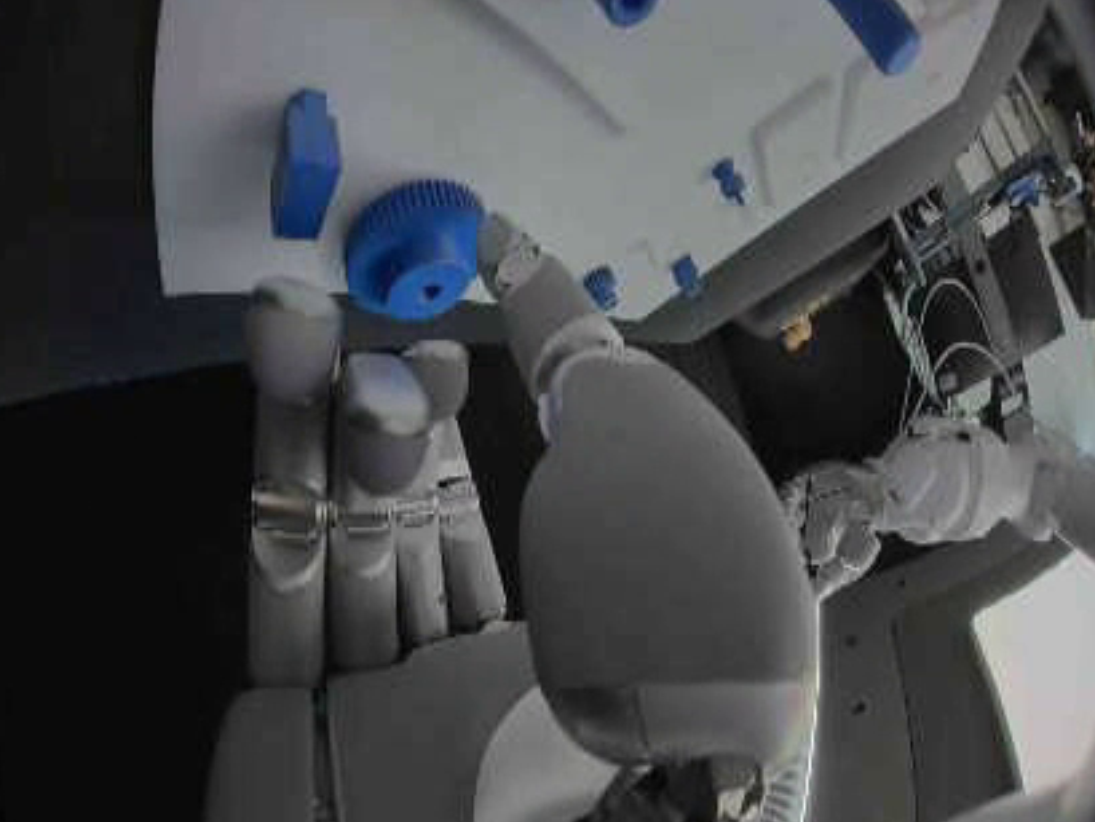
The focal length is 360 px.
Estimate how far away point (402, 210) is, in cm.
11.2
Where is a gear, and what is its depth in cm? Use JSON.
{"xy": [416, 247], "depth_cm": 11.8}
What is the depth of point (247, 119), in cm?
6.7
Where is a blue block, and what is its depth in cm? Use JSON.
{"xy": [306, 161], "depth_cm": 6.4}
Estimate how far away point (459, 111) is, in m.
0.10
